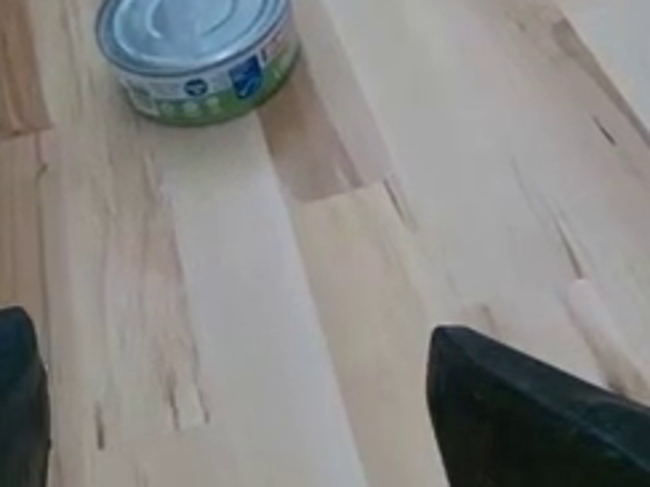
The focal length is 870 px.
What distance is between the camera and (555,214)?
31.7 cm

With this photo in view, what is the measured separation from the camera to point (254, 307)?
1.017 feet

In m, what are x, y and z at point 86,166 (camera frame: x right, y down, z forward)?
(-0.103, -0.033, 0.362)

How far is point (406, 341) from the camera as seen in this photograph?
29.5 centimetres

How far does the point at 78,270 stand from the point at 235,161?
78mm

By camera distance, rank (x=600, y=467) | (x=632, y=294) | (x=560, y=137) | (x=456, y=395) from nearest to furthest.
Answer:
(x=600, y=467), (x=456, y=395), (x=632, y=294), (x=560, y=137)

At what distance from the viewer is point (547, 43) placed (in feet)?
1.20

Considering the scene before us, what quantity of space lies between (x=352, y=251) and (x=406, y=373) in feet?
0.17

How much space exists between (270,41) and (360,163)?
0.06m

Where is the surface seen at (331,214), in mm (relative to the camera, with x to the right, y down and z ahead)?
(1, -11, 330)

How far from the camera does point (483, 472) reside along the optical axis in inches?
3.72

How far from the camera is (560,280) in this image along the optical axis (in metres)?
0.30

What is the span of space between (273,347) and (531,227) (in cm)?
9.8

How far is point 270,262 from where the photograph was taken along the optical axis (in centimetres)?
32.0

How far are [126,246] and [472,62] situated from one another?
6.26 inches

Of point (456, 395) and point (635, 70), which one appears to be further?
point (635, 70)

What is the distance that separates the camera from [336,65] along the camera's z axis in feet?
1.24

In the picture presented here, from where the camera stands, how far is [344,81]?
0.37 metres

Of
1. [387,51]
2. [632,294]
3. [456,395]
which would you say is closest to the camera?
[456,395]

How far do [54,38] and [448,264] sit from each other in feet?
0.77

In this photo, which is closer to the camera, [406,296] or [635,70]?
[406,296]

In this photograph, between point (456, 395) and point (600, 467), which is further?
point (456, 395)

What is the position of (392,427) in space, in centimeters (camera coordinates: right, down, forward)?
(2.0, 5.7, 27.9)
